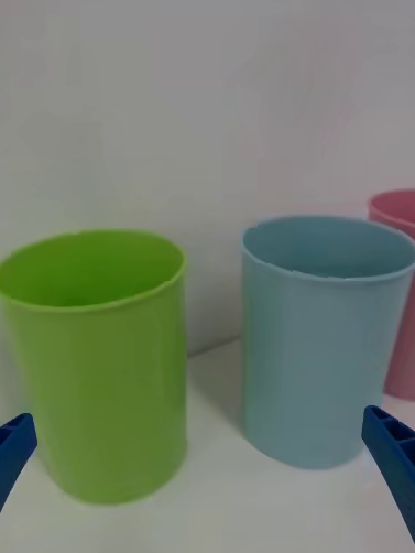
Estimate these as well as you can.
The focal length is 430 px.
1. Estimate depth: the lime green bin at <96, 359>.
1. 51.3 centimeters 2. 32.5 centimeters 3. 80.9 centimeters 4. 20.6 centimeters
2.
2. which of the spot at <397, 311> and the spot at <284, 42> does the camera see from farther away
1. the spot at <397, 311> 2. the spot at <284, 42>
2.
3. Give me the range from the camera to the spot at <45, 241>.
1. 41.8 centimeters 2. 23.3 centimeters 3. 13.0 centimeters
1.
